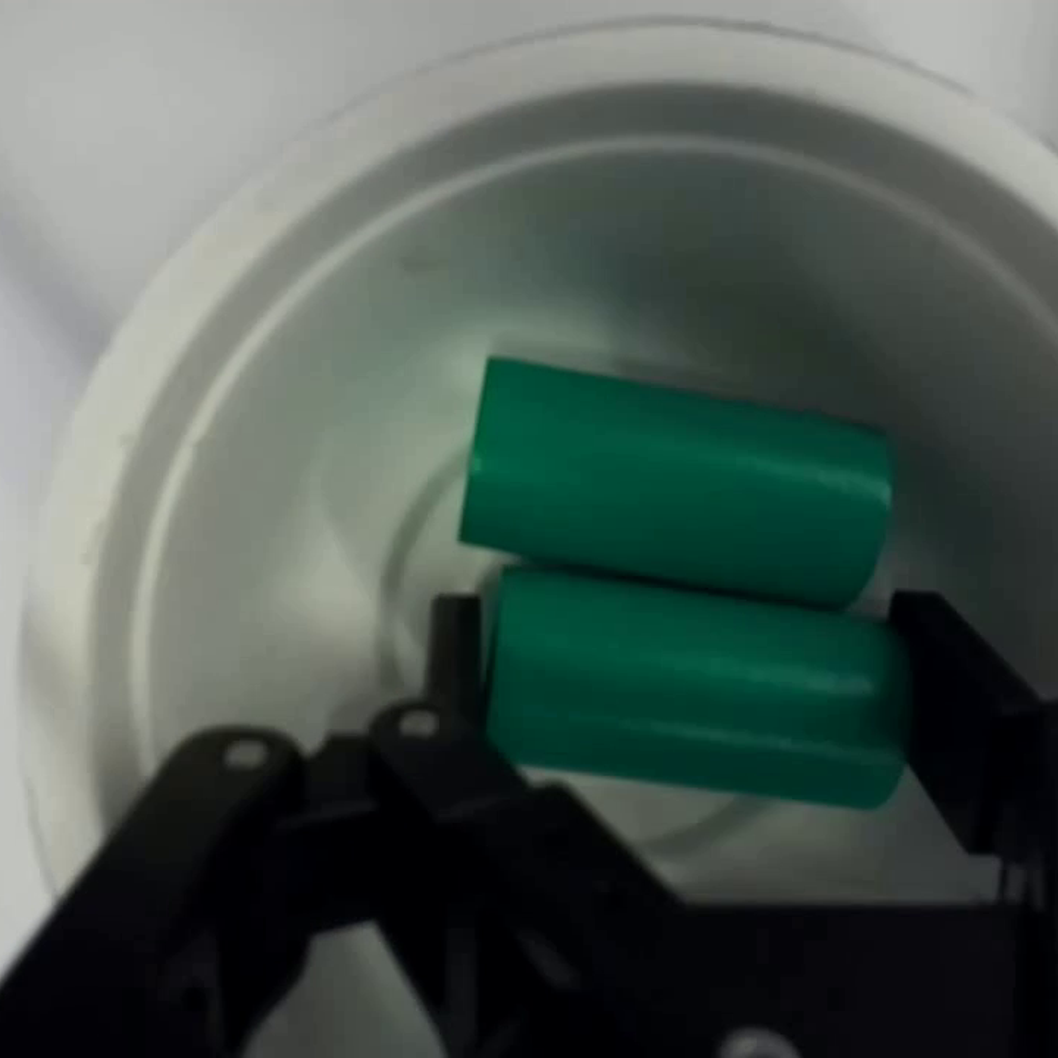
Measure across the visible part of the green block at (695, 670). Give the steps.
Physical span ≈ 2.8 cm
Endpoints: (680, 785), (706, 594)
Span in pixels = sqrt((706 - 680)^2 + (785 - 594)^2) = 193 px
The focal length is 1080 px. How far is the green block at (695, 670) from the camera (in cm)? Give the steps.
Depth = focal length * physical span / span in pixels = 1080 * 2.8 / 193 = 15.7 cm
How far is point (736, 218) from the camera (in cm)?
14.6
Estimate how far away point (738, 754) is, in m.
0.155
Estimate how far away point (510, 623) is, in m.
0.154
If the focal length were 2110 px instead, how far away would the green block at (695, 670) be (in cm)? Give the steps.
Depth = focal length * physical span / span in pixels = 2110 * 2.8 / 193 = 30.6 cm
